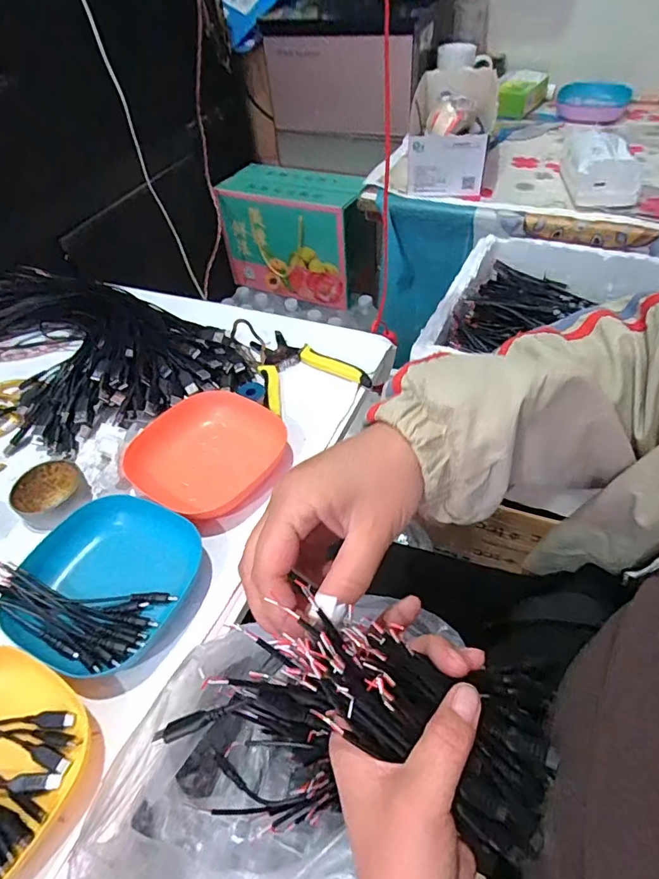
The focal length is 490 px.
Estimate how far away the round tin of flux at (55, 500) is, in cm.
47.4
